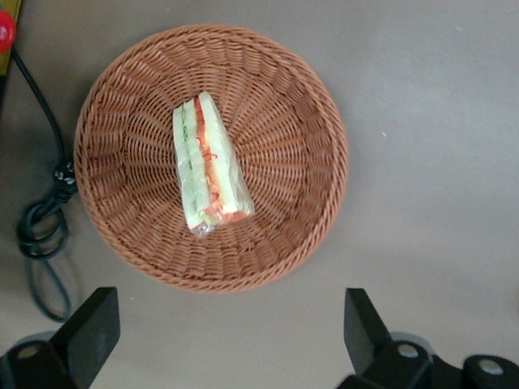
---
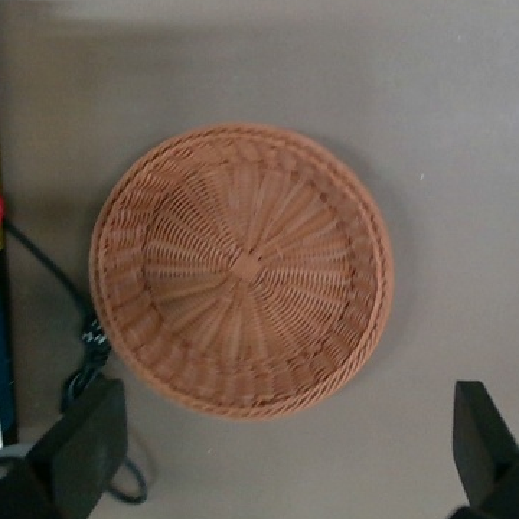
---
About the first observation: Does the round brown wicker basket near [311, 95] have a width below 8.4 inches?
no
